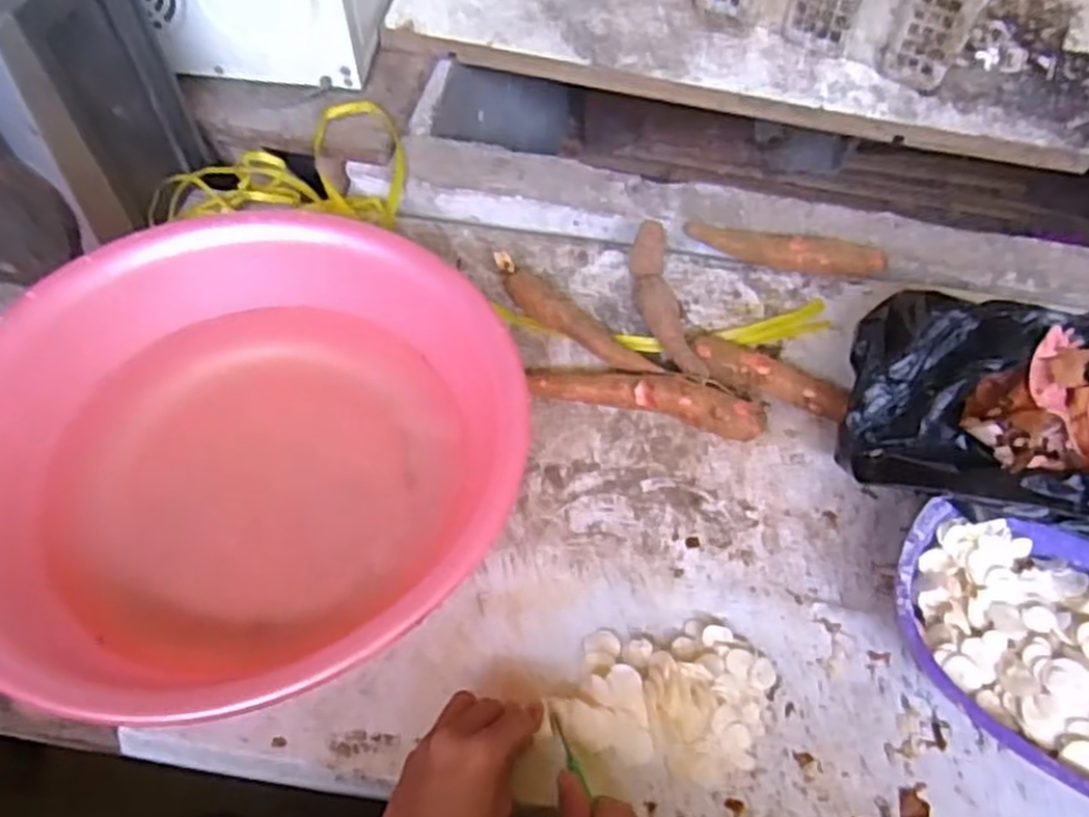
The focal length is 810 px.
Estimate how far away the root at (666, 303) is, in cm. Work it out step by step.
Edges: (643, 222), (690, 376)
Real size ≈ 15.4 cm
Apparent size = sqrt((690 - 643)^2 + (376 - 222)^2) = 161 px
Depth = focal length * real size / apparent size = 810 * 15.4 / 161 = 77.5 cm
